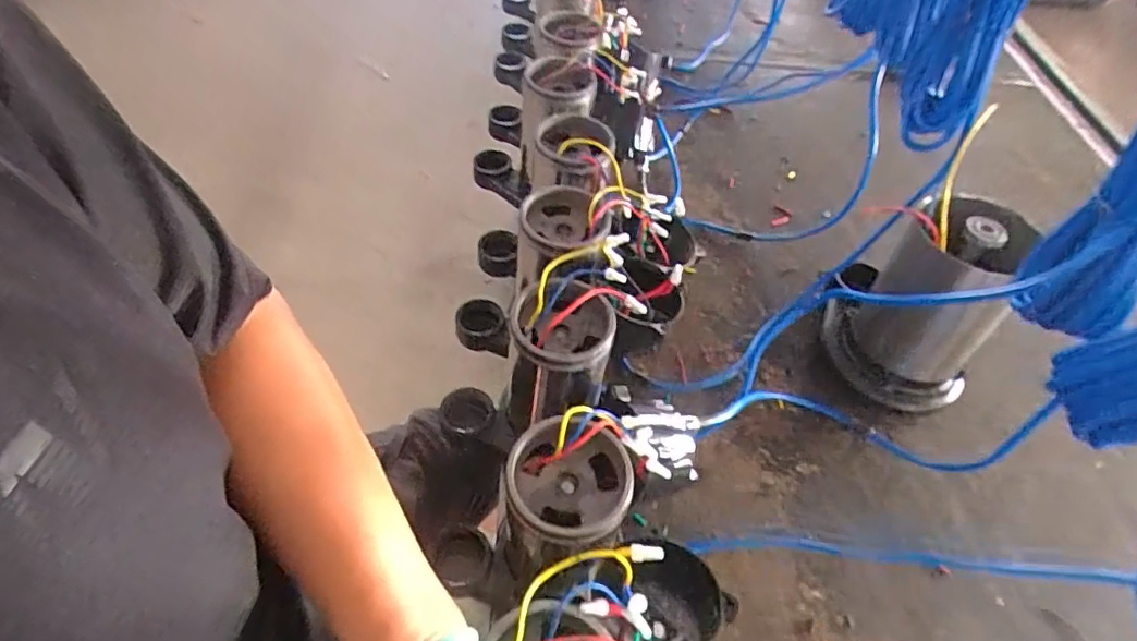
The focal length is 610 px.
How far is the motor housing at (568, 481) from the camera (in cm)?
43.7
